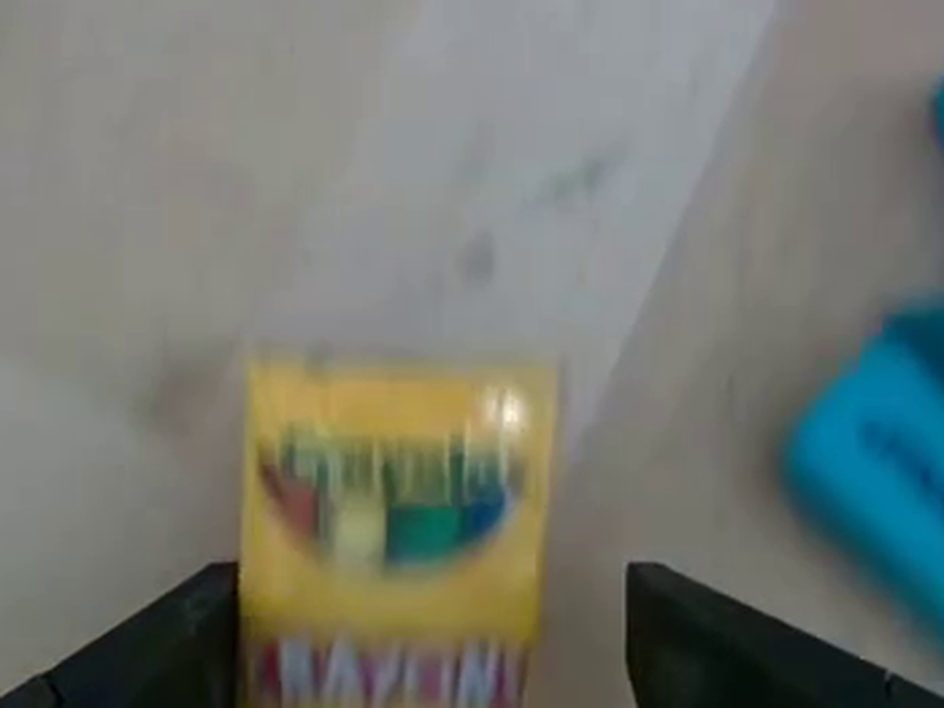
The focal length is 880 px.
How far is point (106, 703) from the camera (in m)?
0.070
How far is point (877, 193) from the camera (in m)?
0.117
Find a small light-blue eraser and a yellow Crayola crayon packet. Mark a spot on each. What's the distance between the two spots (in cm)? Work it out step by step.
Small light-blue eraser: at (910, 482), depth ≈ 10.6 cm
Yellow Crayola crayon packet: at (398, 449), depth ≈ 8.9 cm
Difference in the image plane ≈ 6.3 cm
Depth difference = 10.6 − 8.9 = 1.7 cm
Total distance = √(difference in the image plane² + depth difference²) = √(6.3² + 1.7²) = 6.5 cm
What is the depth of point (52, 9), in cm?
10.4
